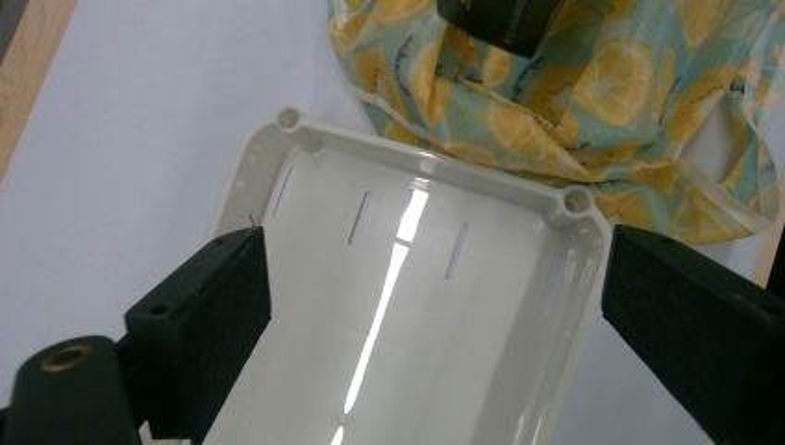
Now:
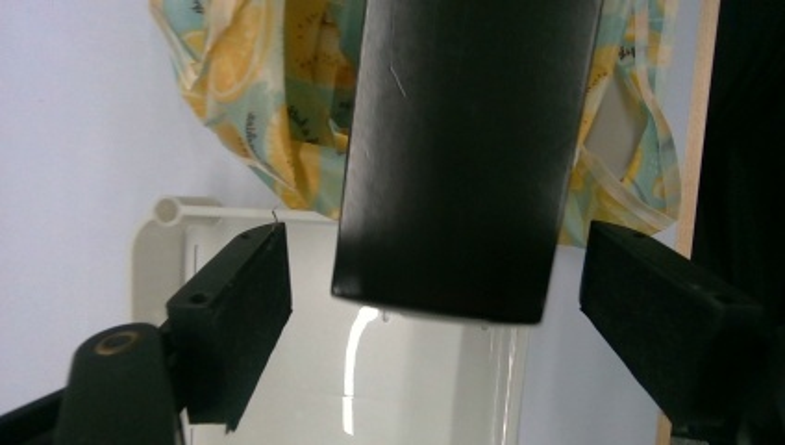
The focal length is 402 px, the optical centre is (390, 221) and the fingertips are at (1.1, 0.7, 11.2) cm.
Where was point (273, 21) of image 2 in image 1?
out of view
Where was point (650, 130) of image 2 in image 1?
[752, 152]
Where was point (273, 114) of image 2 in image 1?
[430, 40]
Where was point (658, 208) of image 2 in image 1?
[754, 213]
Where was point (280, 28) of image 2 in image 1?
out of view
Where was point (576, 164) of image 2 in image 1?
[668, 165]
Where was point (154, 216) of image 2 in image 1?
[276, 121]
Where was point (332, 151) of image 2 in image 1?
[463, 87]
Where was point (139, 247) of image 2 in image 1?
[251, 147]
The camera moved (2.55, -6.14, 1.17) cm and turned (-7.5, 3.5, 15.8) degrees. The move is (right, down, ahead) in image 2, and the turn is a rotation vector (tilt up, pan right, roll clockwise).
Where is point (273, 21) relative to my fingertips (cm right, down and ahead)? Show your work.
In image 1: out of view, so can't triangulate
Depth ≈ 14.7 cm
Right of the camera = (x - centre x) * depth / focal length = (273 - 390) * 14.7 / 402 = -4.3 cm
Down from the camera = (y - centre y) * depth / focal length = (21 - 221) * 14.7 / 402 = -7.3 cm
From the fingertips = (right, down, depth) - fingertips = (-4.3, -7.3, 14.7) - (1.1, 0.7, 11.2) = (-5.4, -8.0, 3.5) cm
If I closed now, would that point be between the fingertips? no
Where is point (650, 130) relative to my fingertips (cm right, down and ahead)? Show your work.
In image 1: (752, 152)
Lens distortion: small
Corrected for the turn = (752, 152) rotated by (7.5, -3.5, -15.8) degrees = (687, 8)
Parallax in y = 8 - 130 = -122 px
Pixels from centre = 8 - 221 = -213 px
Depth = (focal length * move down - pixels from centre * move ahead) / parallax = (402 * (-6.14) - (-213) * 1.17) / (-122) = (-2468.28 - (-249.21)) / (-122) = -2219.07 / (-122) = 18.2 cm
Right of the camera ≈ 11.9 cm
Down from the camera ≈ -4.2 cm
From the fingertips = (right, down, depth) - fingertips = (11.9, -4.2, 18.2) - (1.1, 0.7, 11.2) = (10.8, -4.9, 7.0) cm
If I closed now, would that point be between the fingertips? no
